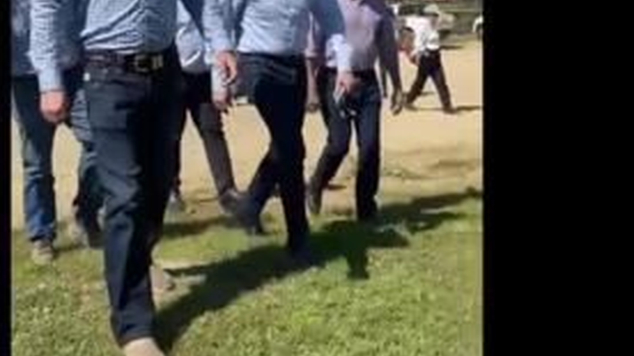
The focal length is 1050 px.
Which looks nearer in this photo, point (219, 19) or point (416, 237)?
point (219, 19)

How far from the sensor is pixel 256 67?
14.3 feet

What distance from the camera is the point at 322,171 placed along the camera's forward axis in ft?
17.8

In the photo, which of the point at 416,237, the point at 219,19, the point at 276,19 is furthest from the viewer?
the point at 416,237

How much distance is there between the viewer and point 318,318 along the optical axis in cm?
368

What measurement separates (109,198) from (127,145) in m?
0.16

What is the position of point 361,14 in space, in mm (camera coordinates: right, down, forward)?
(227, -818, 5236)

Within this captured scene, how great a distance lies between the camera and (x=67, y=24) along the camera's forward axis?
2.96m

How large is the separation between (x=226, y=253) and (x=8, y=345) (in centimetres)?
308

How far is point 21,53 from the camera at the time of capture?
4.27m

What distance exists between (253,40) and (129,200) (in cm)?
159

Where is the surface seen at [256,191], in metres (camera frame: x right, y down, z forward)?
(-0.28, 0.06, 4.82)

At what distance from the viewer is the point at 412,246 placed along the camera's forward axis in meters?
4.92

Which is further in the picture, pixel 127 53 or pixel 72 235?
pixel 72 235

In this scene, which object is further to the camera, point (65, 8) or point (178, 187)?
point (178, 187)

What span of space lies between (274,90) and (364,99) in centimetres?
86

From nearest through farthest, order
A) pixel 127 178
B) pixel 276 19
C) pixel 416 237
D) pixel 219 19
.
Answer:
1. pixel 127 178
2. pixel 219 19
3. pixel 276 19
4. pixel 416 237

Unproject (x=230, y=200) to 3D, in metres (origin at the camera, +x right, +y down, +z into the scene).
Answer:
(-0.45, 0.12, 5.47)

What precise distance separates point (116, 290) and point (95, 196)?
175 cm

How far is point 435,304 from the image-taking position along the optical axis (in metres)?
3.92

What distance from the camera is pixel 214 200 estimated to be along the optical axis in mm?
5934

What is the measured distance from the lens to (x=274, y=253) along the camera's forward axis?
457 cm

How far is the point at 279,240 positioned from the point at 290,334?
1402 millimetres
